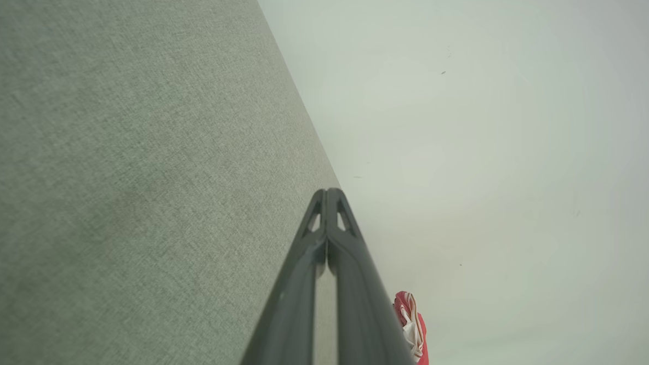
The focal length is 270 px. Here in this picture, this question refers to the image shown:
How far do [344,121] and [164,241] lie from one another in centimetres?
51.6

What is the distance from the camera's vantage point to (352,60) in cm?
56.3

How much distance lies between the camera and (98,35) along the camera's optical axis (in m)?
0.151

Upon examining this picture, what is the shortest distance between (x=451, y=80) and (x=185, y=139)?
21.25 inches

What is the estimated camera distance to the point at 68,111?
12.7 cm

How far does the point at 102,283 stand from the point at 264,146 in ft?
0.669

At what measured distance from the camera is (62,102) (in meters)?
0.125

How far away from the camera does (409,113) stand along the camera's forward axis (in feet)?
1.935

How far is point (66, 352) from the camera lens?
0.103m

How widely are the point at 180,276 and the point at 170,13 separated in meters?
0.208

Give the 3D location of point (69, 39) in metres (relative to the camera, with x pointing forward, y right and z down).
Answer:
(0.135, -0.136, -0.077)

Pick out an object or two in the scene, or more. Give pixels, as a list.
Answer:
- garment (413, 331)

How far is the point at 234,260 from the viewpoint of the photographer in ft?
0.676

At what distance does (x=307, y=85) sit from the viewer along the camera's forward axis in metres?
0.599

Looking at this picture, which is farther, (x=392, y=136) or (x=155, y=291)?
(x=392, y=136)

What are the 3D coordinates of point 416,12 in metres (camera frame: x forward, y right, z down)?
(0.507, 0.177, -0.325)

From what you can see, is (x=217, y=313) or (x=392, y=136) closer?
(x=217, y=313)

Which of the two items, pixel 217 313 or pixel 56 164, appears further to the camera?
pixel 217 313
